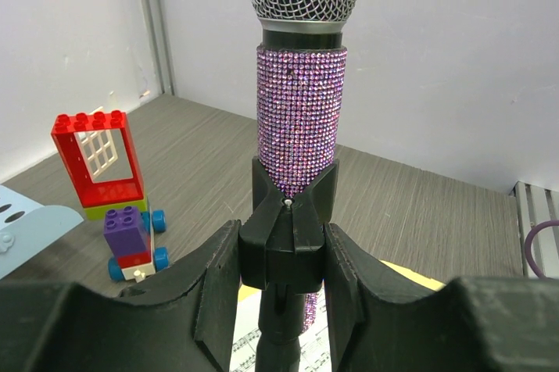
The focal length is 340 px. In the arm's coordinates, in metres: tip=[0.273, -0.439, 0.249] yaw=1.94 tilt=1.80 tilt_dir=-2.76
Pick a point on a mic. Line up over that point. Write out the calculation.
Mic: pixel (302, 52)
Where the gripper would land: (281, 230)
Error right in the image ≈ 0.006 m
Error up in the image ≈ 0.032 m
Image right, in the arm's axes = (cos(yaw), sin(yaw)) = (cos(1.94), sin(1.94)) = (-0.361, 0.933)
Image up, in the arm's axes = (-sin(yaw), cos(yaw)) = (-0.933, -0.361)
Move = error right · image right + error up · image up = 0.006 · (-0.361, 0.933) + 0.032 · (-0.933, -0.361) = (-0.032, -0.006) m
Target = tip + move = (0.273, -0.439) + (-0.032, -0.006) = (0.241, -0.445) m
Distance to move = √((-0.032)² + (-0.006)²) = 0.033 m
Already lined up (within 0.02 m)? 0.033 ≥ 0.02, so no
